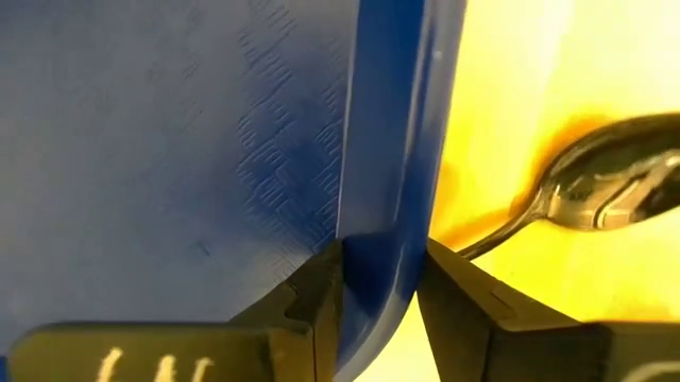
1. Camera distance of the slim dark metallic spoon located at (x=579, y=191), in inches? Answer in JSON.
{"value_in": 4}
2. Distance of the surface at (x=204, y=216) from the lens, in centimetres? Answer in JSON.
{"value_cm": 10}
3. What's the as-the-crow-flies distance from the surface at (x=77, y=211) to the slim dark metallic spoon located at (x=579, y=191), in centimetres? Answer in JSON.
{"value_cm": 15}
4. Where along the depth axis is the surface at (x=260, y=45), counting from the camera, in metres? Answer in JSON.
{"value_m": 0.09}
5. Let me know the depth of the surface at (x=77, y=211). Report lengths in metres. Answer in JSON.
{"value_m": 0.10}
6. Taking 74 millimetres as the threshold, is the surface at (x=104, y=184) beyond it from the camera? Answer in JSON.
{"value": true}
